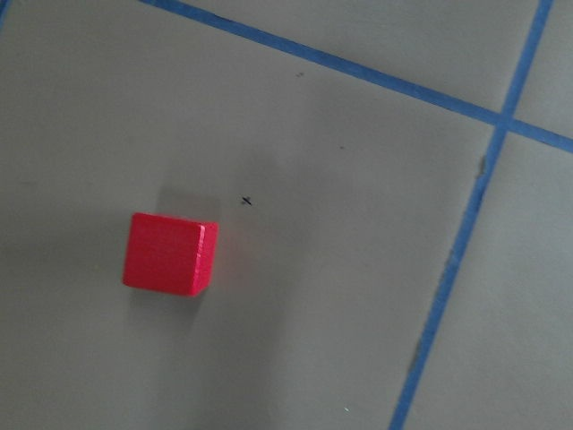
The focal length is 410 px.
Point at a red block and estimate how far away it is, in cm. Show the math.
Location: (168, 253)
Edges: (164, 292), (176, 217)
Size in the image = sqrt((176 - 164)**2 + (292 - 217)**2) = 76 px
Physical size ~ 5.0 cm
Depth = focal length * physical size / size in the image = 410 * 5.0 / 76 = 27.0 cm
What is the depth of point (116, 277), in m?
0.33
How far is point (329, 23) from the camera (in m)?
0.32
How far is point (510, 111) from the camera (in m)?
0.32
